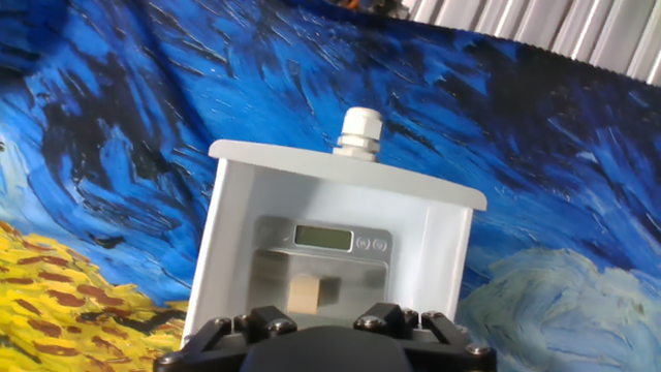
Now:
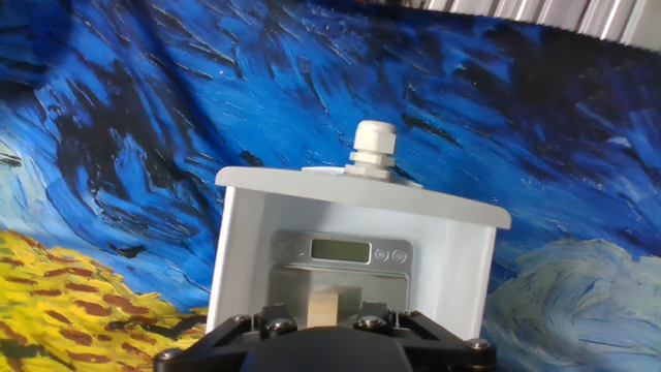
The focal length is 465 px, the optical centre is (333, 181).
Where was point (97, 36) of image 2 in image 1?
[93, 29]
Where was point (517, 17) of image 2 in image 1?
[496, 33]
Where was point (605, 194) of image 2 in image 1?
[574, 206]
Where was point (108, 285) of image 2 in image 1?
[84, 275]
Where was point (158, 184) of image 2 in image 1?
[142, 175]
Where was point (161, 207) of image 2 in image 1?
[144, 198]
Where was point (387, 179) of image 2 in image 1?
[374, 161]
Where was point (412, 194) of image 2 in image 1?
[397, 175]
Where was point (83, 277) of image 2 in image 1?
[57, 266]
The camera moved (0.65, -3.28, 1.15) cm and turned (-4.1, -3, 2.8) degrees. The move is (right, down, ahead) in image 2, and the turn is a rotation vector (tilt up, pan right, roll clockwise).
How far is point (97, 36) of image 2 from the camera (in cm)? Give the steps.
Match in image 1: (93, 29)
Lens distortion: small
Corrected for the turn = (93, 29) rotated by (4.1, 3, -2.8) degrees = (110, 7)
Disparity in y = 7 - 36 = -29 px
Pixels from centre = 7 - 181 = -174 px
Depth = (focal length * move down - pixels from centre * move ahead) / disparity = (465 * (-3.28) - (-174) * 1.15) / (-29) = (-1525.2 - (-200.1)) / (-29) = -1325.1 / (-29) = 45.7 cm
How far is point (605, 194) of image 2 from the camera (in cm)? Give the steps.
Match in image 1: (574, 206)
Lens distortion: small
Corrected for the turn = (574, 206) rotated by (4.1, 3, -2.8) degrees = (606, 160)
Disparity in y = 160 - 194 = -34 px
Pixels from centre = 160 - 181 = -21 px
Depth = (focal length * move down - pixels from centre * move ahead) / disparity = (465 * (-3.28) - (-21) * 1.15) / (-34) = (-1525.2 - (-24.15)) / (-34) = -1501.05 / (-34) = 44.1 cm
